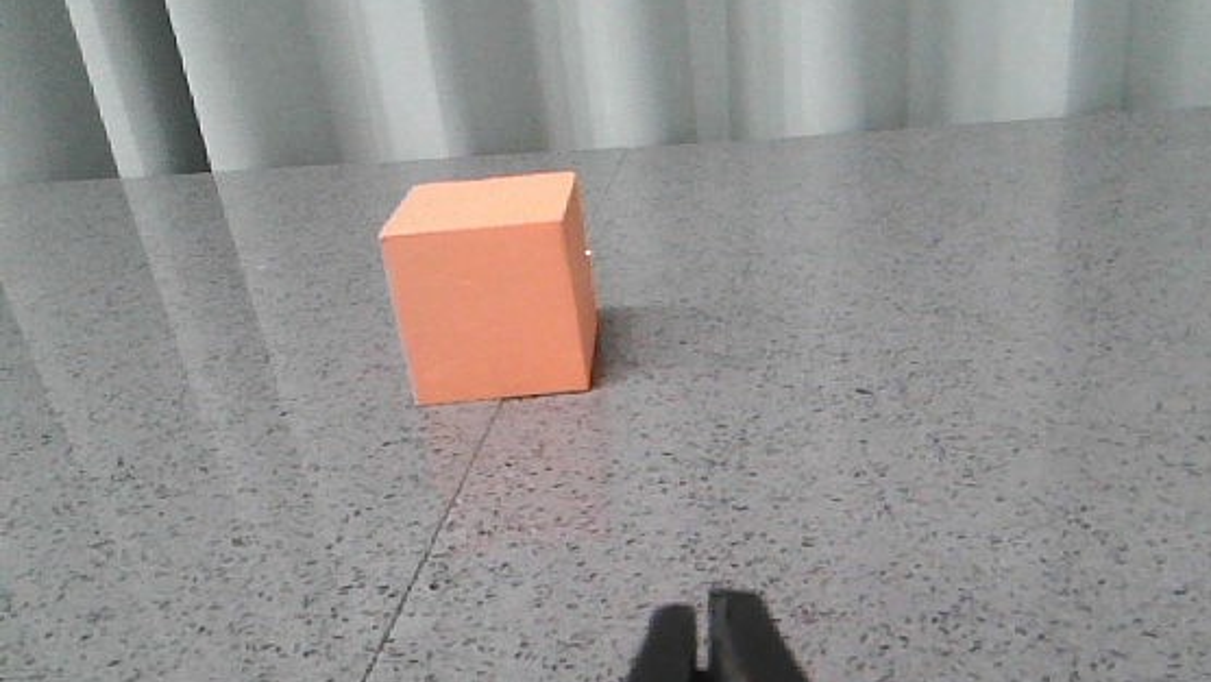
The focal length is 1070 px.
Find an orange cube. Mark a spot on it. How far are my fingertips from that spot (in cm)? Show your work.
Where the fingertips would meet: at (717, 678), depth: about 11.7 cm
Orange cube: at (491, 284), depth: about 35.7 cm
Forward = object depth - fingertip depth = 35.7 - 11.7 = 24.0 cm
Right of the fingertips: about -6.9 cm
Down from the fingertips: about -6.5 cm
Distance = sqrt(forward^2 + right^2 + down^2) = sqrt(24.0^2 + (-6.9)^2 + (-6.5)^2) = 25.8 cm
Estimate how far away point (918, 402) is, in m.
0.34
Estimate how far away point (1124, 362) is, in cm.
35.7
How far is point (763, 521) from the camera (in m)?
0.29
